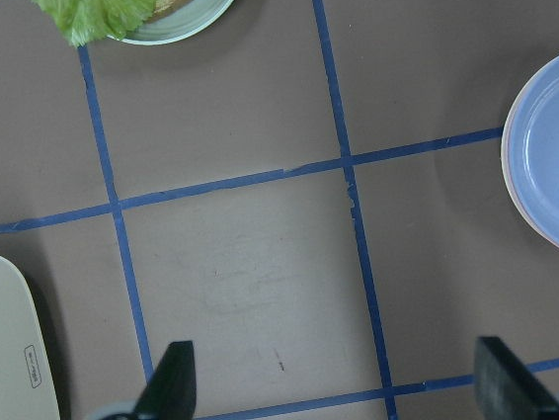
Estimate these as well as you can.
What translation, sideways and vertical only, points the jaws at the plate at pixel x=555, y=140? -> 23.5 centimetres to the right / 6.7 centimetres up
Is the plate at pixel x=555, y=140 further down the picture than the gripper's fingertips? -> no
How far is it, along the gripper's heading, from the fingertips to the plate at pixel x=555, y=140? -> around 29.1 centimetres
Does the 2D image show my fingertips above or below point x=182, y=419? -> above
